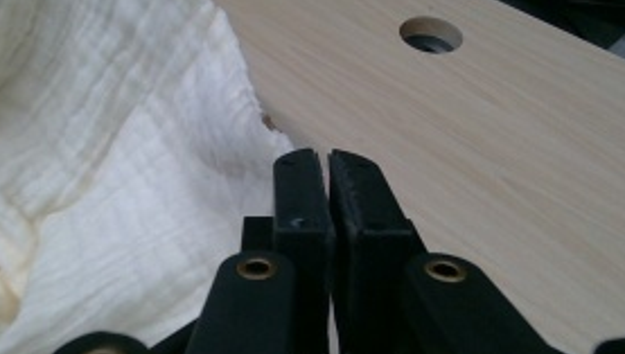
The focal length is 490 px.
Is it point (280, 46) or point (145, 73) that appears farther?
point (280, 46)

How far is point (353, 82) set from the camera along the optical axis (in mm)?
352

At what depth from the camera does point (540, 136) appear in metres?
0.329

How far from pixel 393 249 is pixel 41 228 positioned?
219 mm

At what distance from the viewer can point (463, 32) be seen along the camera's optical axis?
39.7cm

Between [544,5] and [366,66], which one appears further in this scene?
[544,5]

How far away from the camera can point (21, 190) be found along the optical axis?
23.7 centimetres

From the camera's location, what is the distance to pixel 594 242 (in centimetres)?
28.1

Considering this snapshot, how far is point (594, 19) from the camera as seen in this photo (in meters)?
1.608

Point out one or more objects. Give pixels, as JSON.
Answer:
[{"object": "thin slit", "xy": [328, 179]}]

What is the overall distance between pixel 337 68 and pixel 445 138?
9.5 centimetres

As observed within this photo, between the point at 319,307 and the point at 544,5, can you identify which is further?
the point at 544,5

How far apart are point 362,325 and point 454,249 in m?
0.207

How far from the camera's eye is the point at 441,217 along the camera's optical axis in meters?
0.285

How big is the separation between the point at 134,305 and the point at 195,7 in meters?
0.125

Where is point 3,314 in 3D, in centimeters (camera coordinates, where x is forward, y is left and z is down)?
(21.5, 14.1, 6.3)

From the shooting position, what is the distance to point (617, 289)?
264 millimetres

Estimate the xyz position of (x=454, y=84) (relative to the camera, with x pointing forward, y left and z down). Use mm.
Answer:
(356, -101, -66)
